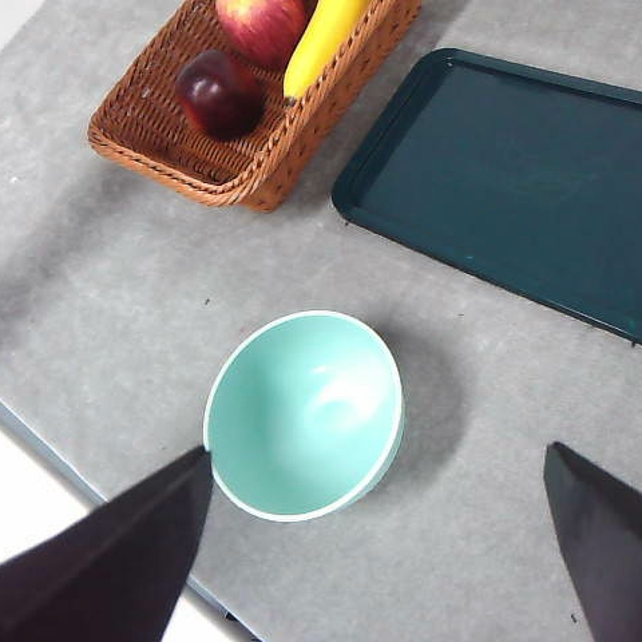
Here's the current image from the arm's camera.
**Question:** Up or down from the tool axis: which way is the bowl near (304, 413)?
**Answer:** down

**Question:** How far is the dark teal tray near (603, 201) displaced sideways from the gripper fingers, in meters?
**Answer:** 0.143m to the right

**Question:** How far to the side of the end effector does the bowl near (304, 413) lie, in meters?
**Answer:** 0.049m to the left

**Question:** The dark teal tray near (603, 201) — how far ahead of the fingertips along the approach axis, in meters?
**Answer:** ~0.281m

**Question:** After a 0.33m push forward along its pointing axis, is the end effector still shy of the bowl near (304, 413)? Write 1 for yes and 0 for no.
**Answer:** 0

